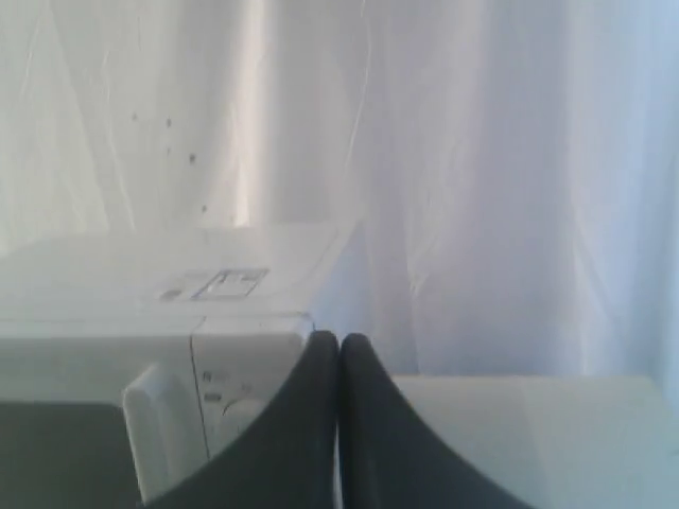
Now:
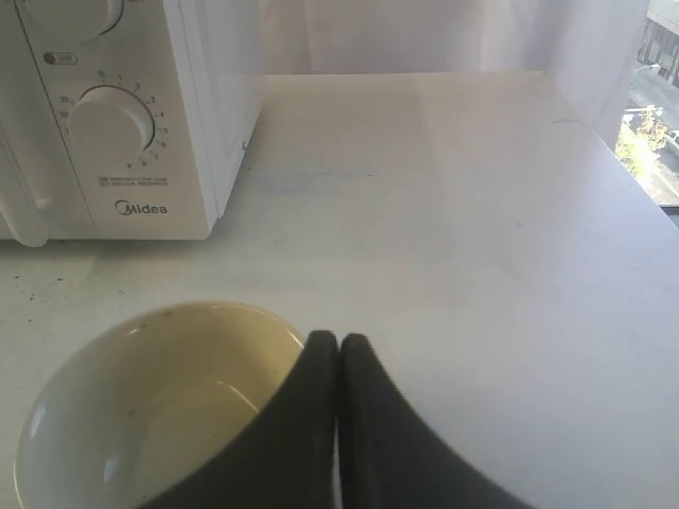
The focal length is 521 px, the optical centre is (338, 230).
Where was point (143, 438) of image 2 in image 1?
out of view
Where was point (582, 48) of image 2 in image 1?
out of view
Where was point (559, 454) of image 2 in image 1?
out of view
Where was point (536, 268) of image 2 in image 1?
out of view
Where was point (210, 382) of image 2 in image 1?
out of view
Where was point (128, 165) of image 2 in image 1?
out of view
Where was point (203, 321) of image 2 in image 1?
out of view
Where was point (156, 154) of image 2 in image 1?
out of view
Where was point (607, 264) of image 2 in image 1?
out of view
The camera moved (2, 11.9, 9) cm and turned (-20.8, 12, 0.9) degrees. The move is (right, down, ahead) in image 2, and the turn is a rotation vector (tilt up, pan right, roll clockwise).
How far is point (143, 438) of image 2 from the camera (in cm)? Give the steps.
Match in image 1: out of view, so can't triangulate
Depth: about 26.5 cm
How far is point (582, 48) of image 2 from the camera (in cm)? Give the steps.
Match in image 1: out of view, so can't triangulate
Depth: about 69.5 cm
